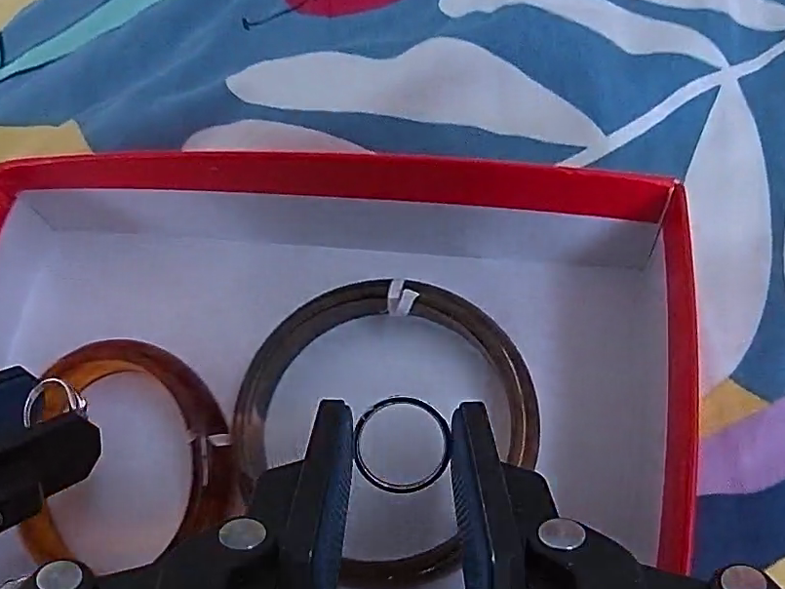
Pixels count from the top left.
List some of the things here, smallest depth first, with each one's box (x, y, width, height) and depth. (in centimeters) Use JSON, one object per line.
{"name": "dark brown bangle", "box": [20, 339, 222, 226], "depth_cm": 13.9}
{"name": "dark brown bangle", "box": [231, 279, 308, 310], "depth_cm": 15.3}

